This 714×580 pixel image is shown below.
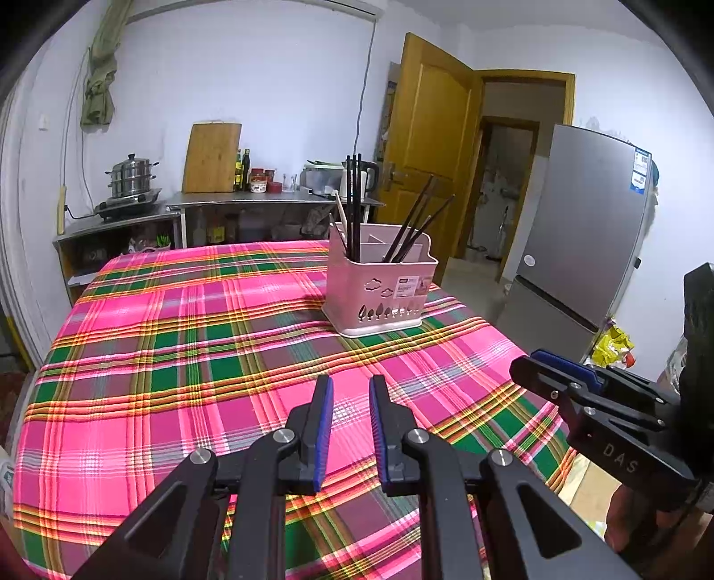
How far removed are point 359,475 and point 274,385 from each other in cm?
13.5

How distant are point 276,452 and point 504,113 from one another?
3.74m

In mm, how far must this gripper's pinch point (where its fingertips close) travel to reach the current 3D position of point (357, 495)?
134

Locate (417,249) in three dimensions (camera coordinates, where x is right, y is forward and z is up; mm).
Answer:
(100, 420, 99)

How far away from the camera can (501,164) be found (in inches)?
119.59

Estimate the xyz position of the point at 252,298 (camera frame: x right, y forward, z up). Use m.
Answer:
(-0.167, 0.431, 0.023)

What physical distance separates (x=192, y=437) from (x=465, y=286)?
9.017 ft

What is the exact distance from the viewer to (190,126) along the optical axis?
1127 millimetres

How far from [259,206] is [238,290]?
129.2 cm

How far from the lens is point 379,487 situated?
0.20m

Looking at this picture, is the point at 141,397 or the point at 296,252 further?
the point at 296,252

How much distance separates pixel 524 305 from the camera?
1087 mm

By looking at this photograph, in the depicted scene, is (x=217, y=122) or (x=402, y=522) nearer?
(x=402, y=522)

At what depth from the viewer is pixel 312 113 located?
143.3 cm

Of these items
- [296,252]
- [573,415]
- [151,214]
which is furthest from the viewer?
[151,214]

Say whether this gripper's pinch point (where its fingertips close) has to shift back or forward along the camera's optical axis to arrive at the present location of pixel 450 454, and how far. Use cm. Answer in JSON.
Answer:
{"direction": "back", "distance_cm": 6.3}

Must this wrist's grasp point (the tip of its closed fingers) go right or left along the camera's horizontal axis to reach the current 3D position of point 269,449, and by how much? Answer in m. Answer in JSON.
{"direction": "left", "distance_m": 0.024}

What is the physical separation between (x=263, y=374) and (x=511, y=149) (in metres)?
3.91

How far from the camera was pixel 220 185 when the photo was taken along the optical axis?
1358 millimetres

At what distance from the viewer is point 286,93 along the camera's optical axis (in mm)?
1281

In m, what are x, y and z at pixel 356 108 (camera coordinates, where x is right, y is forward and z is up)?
(0.019, 1.529, 1.423)

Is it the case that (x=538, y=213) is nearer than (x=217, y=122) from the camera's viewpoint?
Yes

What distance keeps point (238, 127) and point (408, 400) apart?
169.0 centimetres

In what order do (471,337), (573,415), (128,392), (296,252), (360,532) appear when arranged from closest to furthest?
1. (573,415)
2. (360,532)
3. (128,392)
4. (471,337)
5. (296,252)

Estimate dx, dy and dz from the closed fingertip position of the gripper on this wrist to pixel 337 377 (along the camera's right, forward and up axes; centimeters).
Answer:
(-1.9, 18.3, -4.1)

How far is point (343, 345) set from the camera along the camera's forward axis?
1.203ft

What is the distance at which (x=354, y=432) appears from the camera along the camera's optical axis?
9.89 inches
